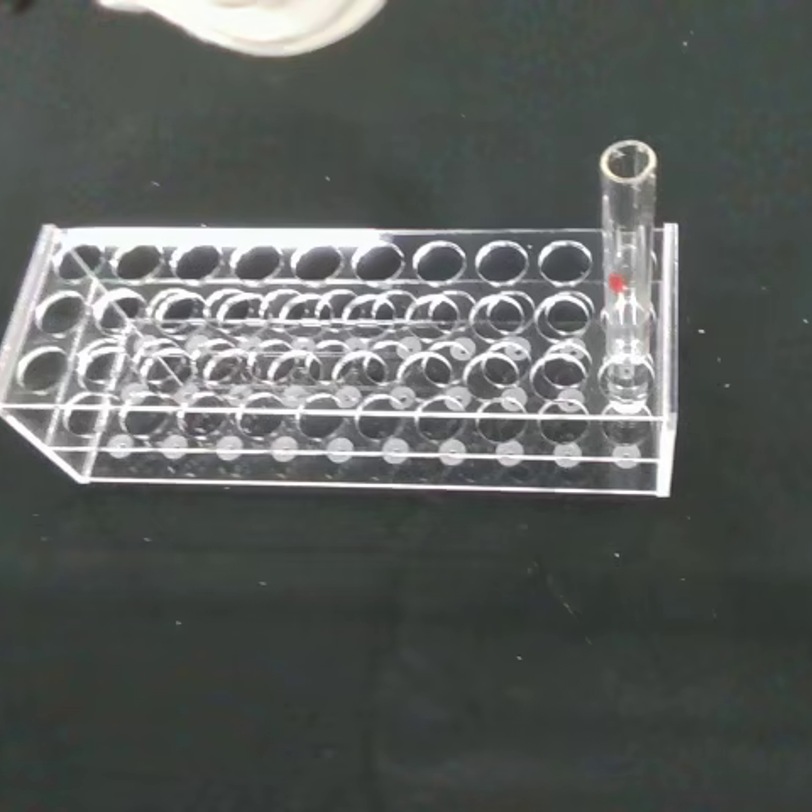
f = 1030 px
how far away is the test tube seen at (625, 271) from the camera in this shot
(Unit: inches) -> about 13.4 in
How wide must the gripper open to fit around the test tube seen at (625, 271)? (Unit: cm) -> about 1.5 cm
